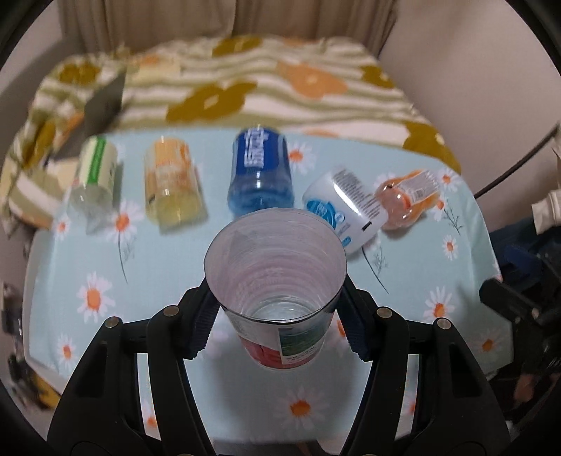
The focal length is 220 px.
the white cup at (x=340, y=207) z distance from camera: 20.9 centimeters
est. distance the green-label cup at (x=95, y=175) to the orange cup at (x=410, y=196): 36.6 centimeters
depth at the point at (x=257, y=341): 8.5 centimeters
